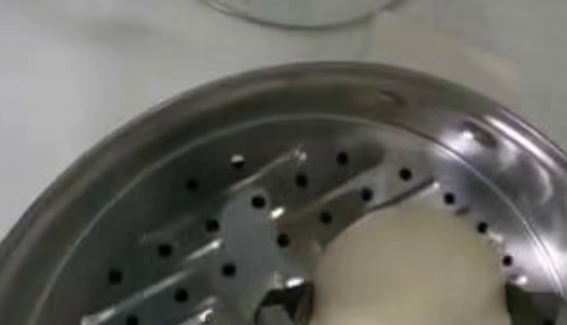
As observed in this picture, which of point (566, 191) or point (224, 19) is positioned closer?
point (566, 191)

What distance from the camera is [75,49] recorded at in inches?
18.01

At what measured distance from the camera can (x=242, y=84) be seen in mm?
249

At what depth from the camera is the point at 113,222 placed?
0.29 meters

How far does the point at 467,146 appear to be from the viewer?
0.907 ft

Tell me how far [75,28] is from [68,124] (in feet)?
0.23

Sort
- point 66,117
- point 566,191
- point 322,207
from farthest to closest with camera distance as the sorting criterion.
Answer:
point 66,117
point 322,207
point 566,191

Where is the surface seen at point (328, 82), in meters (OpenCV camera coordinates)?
(0.020, -0.035, 0.257)

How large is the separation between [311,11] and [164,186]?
0.23m

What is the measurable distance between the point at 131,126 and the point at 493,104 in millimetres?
149

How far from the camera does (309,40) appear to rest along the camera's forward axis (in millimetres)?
470

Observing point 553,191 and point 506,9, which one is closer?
point 553,191

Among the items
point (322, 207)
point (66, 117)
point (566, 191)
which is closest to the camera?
point (566, 191)

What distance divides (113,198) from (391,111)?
0.13 metres

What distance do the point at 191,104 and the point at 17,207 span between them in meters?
0.25

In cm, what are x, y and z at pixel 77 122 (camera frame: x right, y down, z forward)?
(-14.3, -2.9, 45.0)

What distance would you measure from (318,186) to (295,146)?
0.078 feet

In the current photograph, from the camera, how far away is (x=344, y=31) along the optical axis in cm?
47.1

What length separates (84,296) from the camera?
289mm

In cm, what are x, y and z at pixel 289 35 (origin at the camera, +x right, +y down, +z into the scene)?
(0.7, -9.9, 47.0)

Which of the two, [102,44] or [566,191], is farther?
[102,44]

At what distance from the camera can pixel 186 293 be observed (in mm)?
301

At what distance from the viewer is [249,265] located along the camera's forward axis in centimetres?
30.1
